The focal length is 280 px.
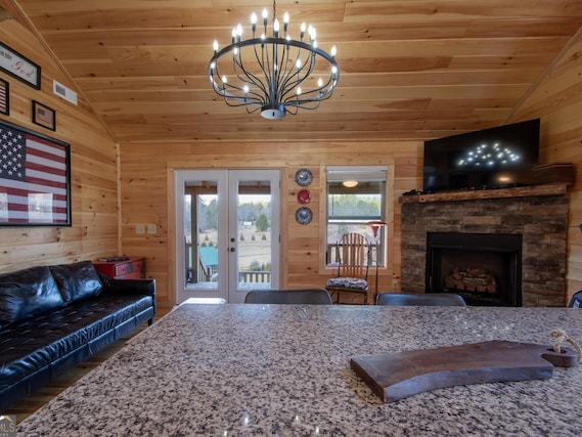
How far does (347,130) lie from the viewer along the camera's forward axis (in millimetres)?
3940

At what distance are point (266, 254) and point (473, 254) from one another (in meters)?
2.78

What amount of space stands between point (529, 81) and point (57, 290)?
5299 mm

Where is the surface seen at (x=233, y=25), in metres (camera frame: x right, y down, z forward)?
(-0.54, -1.83, 2.67)

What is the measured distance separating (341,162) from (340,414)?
3.84 m

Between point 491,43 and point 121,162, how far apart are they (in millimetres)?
4707

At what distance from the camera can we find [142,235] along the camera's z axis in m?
4.14

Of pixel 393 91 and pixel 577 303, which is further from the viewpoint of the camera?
pixel 393 91

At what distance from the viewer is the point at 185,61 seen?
298 cm

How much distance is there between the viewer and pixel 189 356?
2.45ft

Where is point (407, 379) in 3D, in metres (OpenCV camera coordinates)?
(0.24, 0.33, 0.60)

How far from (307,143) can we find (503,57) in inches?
90.3

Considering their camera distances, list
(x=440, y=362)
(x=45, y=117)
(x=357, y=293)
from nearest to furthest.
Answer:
(x=440, y=362), (x=45, y=117), (x=357, y=293)

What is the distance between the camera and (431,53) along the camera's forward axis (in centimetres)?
294

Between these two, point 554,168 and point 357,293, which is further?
point 357,293

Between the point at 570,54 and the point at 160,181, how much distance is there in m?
4.93

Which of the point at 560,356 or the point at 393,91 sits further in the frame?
the point at 393,91

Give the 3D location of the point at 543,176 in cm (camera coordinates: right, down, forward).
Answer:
(252, -42, 297)

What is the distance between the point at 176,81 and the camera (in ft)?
10.5

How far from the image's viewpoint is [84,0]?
8.07 feet

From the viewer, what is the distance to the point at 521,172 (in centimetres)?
318

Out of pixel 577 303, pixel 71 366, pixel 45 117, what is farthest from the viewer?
pixel 45 117

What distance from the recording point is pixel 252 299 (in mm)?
1495
